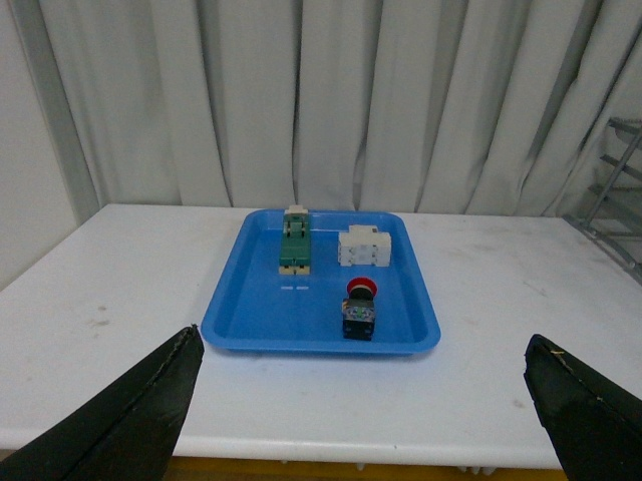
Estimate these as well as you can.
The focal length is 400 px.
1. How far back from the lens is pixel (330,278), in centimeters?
Approximately 56.6 centimeters.
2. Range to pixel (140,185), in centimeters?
About 73.6 centimeters.
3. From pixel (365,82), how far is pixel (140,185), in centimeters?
approx 44.2 centimeters
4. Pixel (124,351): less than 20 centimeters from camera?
Nope
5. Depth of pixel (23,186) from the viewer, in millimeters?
572 millimeters.
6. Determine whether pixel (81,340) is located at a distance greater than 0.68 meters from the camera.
Nope
